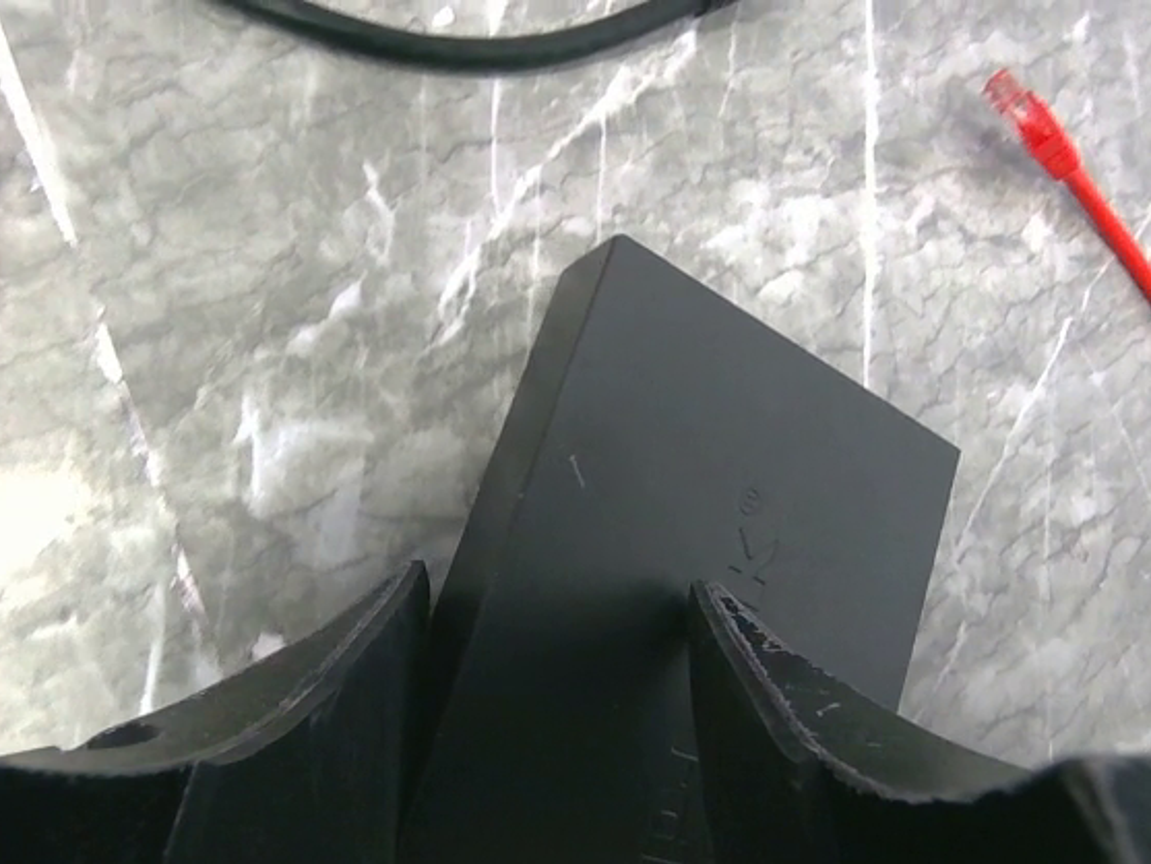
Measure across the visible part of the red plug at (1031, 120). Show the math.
Actual span ≈ 3.9 cm
Opposite edges: (996, 75), (1074, 174)
Apparent span = √((1074 - 996)² + (174 - 75)²) = 126 px
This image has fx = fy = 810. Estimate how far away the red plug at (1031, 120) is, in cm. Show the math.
Depth = focal length × actual span / apparent span = 810 × 3.9 / 126 = 25.1 cm
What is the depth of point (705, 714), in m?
0.13
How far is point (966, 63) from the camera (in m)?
0.24
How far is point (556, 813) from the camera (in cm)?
13.8
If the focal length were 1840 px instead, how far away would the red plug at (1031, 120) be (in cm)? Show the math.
Depth = focal length × actual span / apparent span = 1840 × 3.9 / 126 = 57.0 cm
